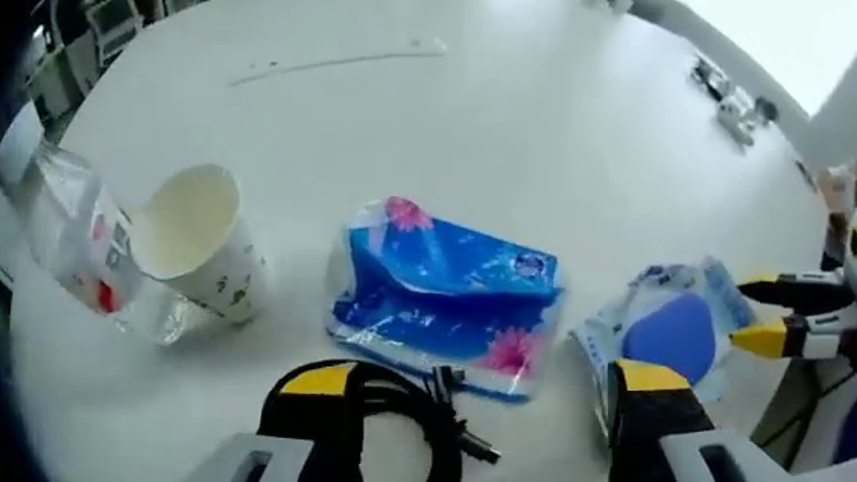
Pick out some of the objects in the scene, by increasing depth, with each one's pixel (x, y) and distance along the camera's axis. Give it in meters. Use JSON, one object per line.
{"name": "blue and white packet", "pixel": [412, 291], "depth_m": 0.178}
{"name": "blue and white packet", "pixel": [602, 336], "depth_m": 0.200}
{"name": "blue plastic packet", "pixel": [683, 318], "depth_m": 0.223}

